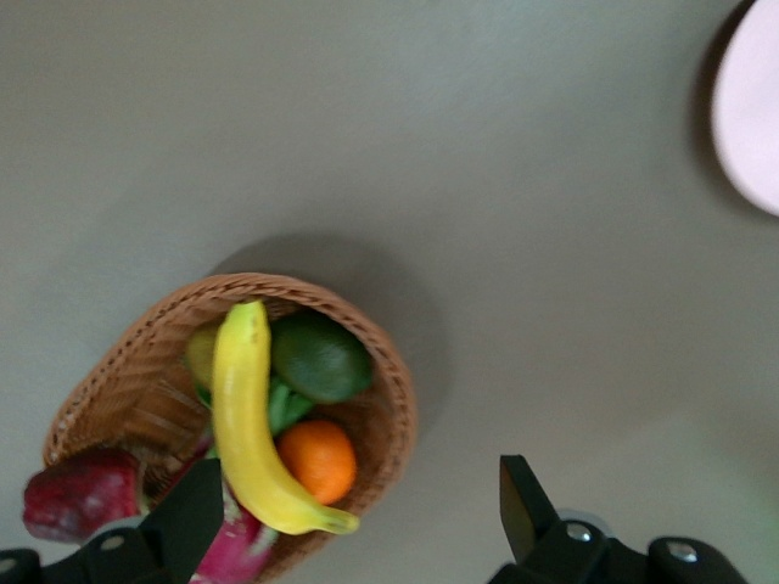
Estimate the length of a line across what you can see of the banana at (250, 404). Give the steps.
Actual span ≈ 16.7 cm
Edge pixels: (218, 332), (306, 531)
Span in pixels = √((306 - 218)² + (531 - 332)²) = 218 px
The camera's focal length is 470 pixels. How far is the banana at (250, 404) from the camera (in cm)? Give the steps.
Distance = focal length × actual span / span in pixels = 470 × 16.7 / 218 = 36.0 cm
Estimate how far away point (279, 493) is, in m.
0.35
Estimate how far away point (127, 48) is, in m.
0.36
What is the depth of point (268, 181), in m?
0.39
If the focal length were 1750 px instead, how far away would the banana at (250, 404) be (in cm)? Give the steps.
Distance = focal length × actual span / span in pixels = 1750 × 16.7 / 218 = 134.1 cm
